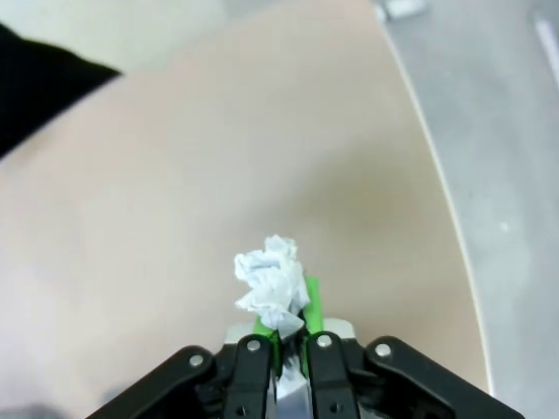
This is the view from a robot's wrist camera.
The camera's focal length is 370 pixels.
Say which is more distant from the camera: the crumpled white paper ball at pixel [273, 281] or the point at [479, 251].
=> the point at [479, 251]
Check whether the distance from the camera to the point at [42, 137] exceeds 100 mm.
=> yes
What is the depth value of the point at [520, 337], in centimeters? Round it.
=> 118 cm
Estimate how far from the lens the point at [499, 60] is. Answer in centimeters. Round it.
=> 106 cm
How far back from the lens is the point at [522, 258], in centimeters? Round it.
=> 114 cm
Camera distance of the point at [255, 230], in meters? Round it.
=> 0.30 m
